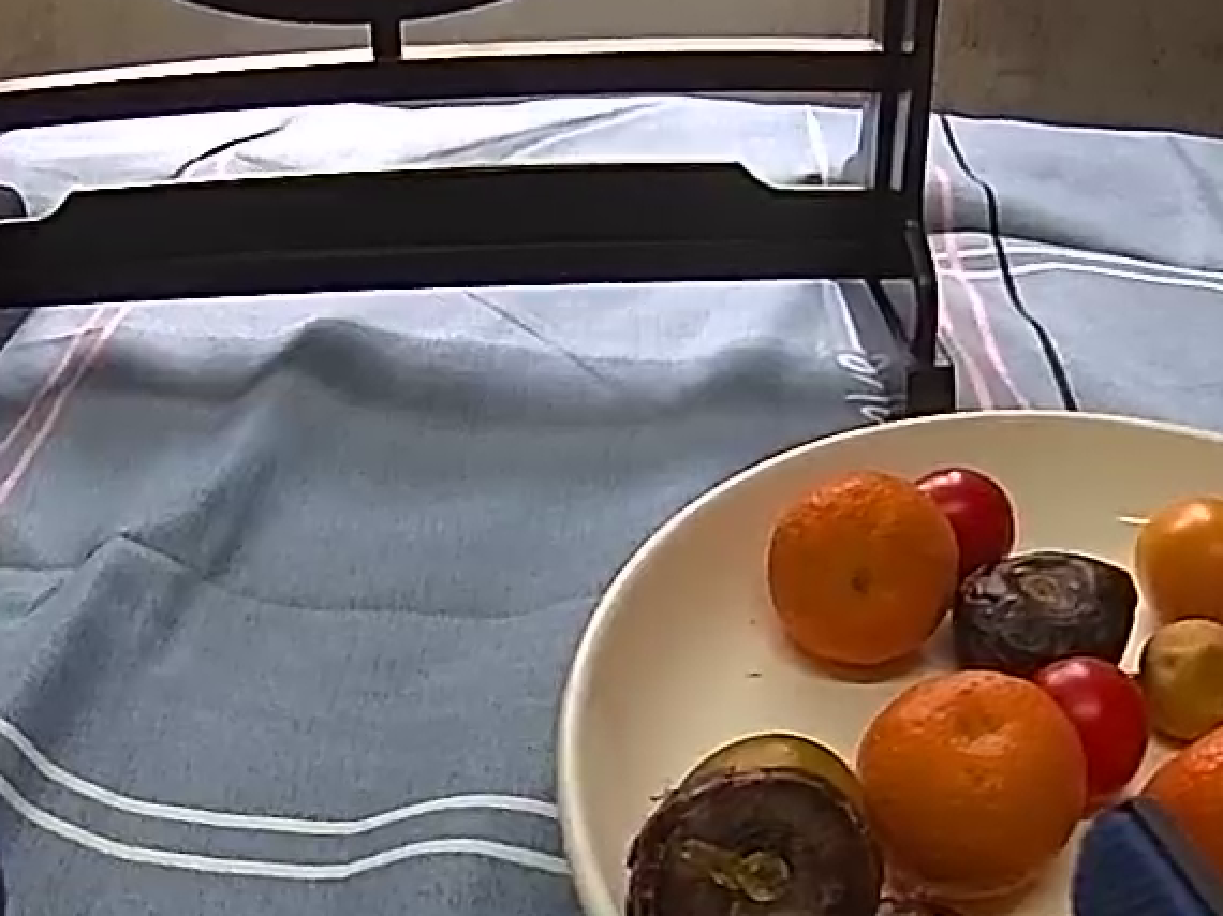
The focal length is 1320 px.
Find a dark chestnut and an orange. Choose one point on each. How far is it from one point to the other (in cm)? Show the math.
Dark chestnut: pixel (1037, 610), depth ≈ 28.3 cm
Orange: pixel (857, 552), depth ≈ 28.6 cm
Gap across the image ≈ 4.5 cm
Depth gap = 28.6 − 28.3 = 0.3 cm
Distance = √(gap across the image² + depth gap²) = √(4.5² + 0.3²) = 4.5 cm
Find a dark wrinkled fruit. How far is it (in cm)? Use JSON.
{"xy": [749, 872], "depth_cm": 19.5}
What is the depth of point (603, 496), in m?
0.388
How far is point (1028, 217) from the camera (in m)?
0.542
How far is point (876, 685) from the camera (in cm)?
29.8
